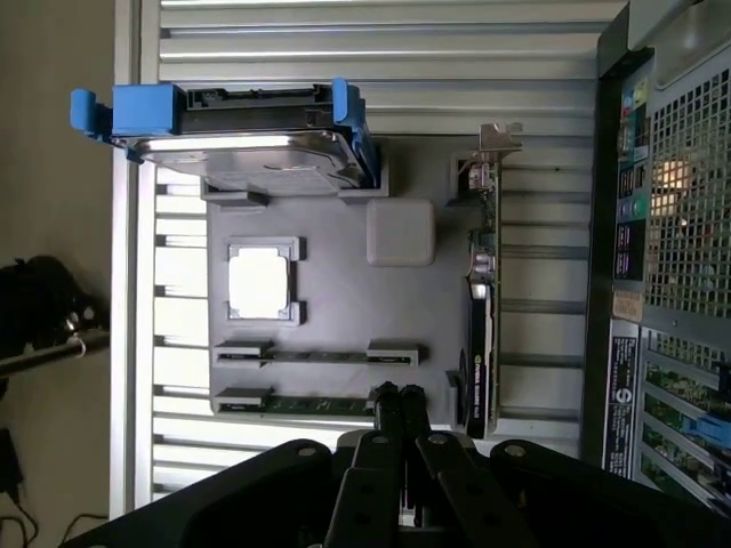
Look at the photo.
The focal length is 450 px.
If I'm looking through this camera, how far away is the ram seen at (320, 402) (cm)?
32.0 centimeters
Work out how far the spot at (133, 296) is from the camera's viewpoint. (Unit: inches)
14.1 inches
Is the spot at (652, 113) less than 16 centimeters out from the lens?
no
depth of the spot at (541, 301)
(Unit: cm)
32.1 centimeters
